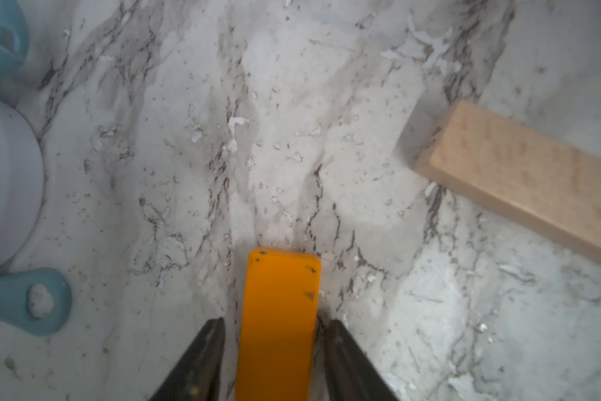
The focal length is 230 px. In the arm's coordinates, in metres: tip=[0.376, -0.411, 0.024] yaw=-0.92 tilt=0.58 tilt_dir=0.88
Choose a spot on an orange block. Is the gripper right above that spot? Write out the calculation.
Orange block: at (279, 309)
Spot straight below the gripper: (271, 329)
Offset right in the image ~ 0.005 m
Offset up in the image ~ 0.014 m
Image right, in the arm's axes = (cos(yaw), sin(yaw)) = (cos(-0.92), sin(-0.92)) = (0.606, -0.796)
Image up, in the arm's axes = (-sin(yaw), cos(yaw)) = (0.796, 0.606)
Move = offset right * image right + offset up * image up = 0.005 * (0.606, -0.796) + 0.014 * (0.796, 0.606) = (0.014, 0.005) m
New position = tip + move = (0.376, -0.411) + (0.014, 0.005) = (0.390, -0.406) m
Distance to move = sqrt(0.014**2 + 0.005**2) = 0.015 m
Lined up (within 0.02 m)? 0.015 < 0.02, so yes
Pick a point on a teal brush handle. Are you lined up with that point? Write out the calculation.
Teal brush handle: at (26, 297)
Spot straight below the gripper: (271, 329)
Offset right in the image ~ -0.128 m
Offset up in the image ~ 0.005 m
Image right, in the arm's axes = (cos(yaw), sin(yaw)) = (cos(-0.92), sin(-0.92)) = (0.606, -0.796)
Image up, in the arm's axes = (-sin(yaw), cos(yaw)) = (0.796, 0.606)
Move = offset right * image right + offset up * image up = -0.128 * (0.606, -0.796) + 0.005 * (0.796, 0.606) = (-0.074, 0.105) m
New position = tip + move = (0.376, -0.411) + (-0.074, 0.105) = (0.302, -0.306) m
Distance to move = sqrt((-0.074)**2 + 0.105**2) = 0.128 m
Lined up (within 0.02 m)? 0.128 >= 0.02, so no
